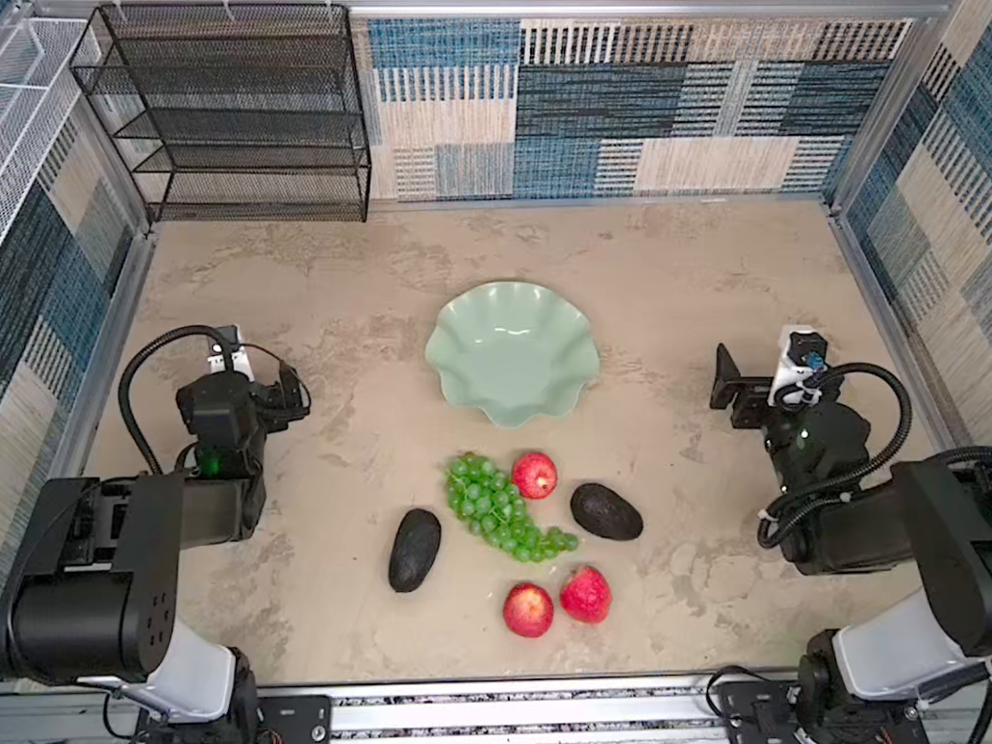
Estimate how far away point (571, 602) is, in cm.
79.3
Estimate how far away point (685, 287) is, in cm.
112.5
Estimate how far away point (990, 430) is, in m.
0.934
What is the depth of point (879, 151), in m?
1.157
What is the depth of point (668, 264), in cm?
115.4
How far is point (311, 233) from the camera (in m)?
1.202
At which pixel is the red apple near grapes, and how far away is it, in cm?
(535, 474), 87.8 cm
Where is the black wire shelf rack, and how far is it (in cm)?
(216, 113), 112.2 cm
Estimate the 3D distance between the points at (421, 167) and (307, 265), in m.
0.248
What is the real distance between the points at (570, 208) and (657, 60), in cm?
29.5
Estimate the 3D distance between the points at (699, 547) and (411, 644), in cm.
35.5
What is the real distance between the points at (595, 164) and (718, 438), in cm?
49.1
